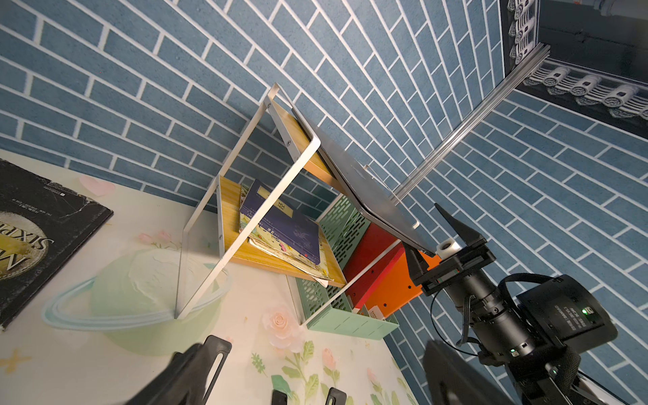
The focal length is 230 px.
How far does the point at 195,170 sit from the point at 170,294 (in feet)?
0.928

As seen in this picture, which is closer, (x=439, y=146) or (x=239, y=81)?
(x=239, y=81)

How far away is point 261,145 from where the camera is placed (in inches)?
22.86

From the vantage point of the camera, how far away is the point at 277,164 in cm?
63.5

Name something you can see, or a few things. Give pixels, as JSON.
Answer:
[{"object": "laptop", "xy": [368, 196]}]

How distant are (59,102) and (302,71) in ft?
1.439

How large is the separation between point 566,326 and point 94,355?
0.559 meters

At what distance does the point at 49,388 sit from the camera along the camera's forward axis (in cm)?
24.8

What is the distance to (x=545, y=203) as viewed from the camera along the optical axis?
64.1 centimetres

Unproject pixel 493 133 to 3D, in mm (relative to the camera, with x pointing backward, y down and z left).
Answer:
(-772, -267, -603)

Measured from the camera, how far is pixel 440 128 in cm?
79.0

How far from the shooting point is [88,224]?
375 mm

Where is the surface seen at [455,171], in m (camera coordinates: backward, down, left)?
(-0.827, -0.153, -0.508)

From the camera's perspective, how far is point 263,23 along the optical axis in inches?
16.57

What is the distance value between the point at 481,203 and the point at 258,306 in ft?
2.473

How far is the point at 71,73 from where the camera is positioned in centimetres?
37.3

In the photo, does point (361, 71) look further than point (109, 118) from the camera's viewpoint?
Yes

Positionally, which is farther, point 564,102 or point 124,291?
point 564,102
